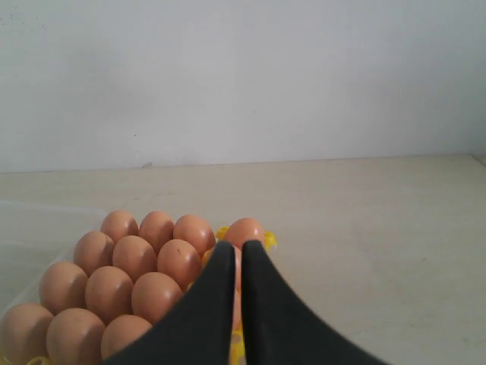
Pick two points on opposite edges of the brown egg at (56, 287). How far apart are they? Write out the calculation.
Actual size ≈ 3.7 cm
Edge pixels: (39, 285), (83, 290)
Apparent size = √((83 - 39)² + (290 - 285)²) = 44 px
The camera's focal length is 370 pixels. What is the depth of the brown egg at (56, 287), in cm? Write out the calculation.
Distance = focal length · actual size / apparent size = 370 · 3.7 / 44 = 31.1 cm
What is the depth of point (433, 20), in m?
0.567
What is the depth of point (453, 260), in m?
0.428
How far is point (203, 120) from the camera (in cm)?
65.7
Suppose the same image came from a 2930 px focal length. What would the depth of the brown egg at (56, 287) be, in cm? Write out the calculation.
Distance = focal length · actual size / apparent size = 2930 · 3.7 / 44 = 246.4 cm
